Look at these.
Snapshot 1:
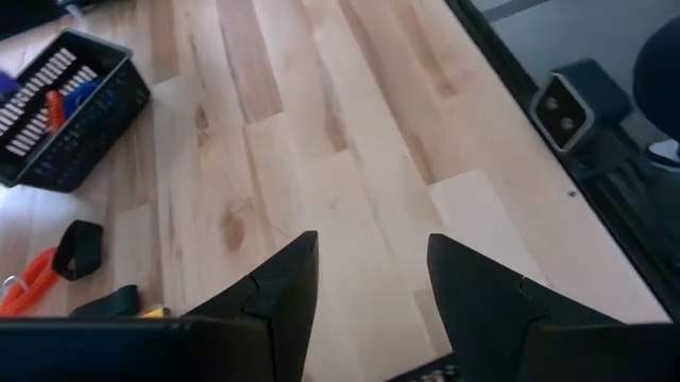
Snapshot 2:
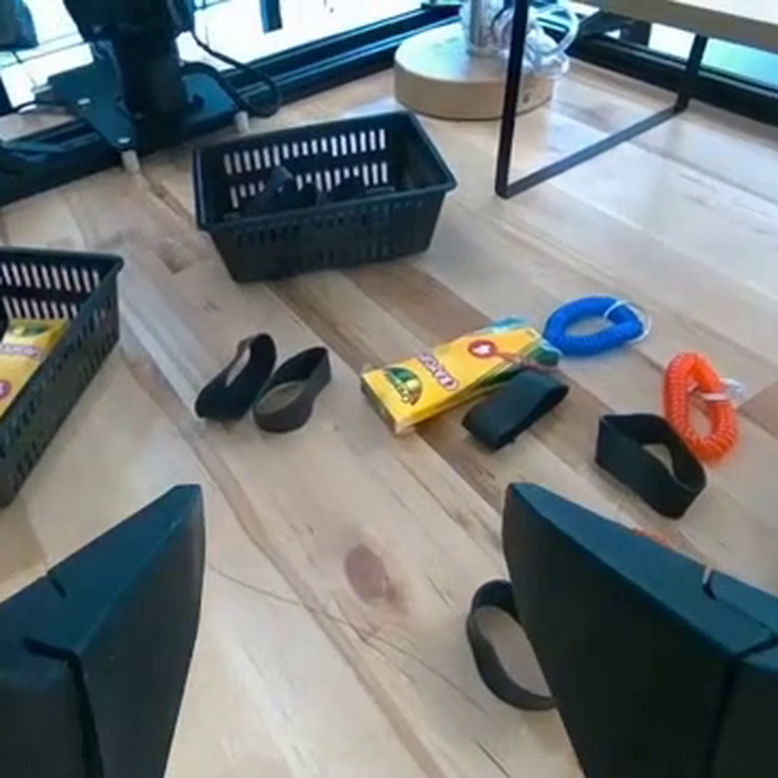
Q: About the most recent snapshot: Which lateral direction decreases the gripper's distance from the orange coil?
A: right
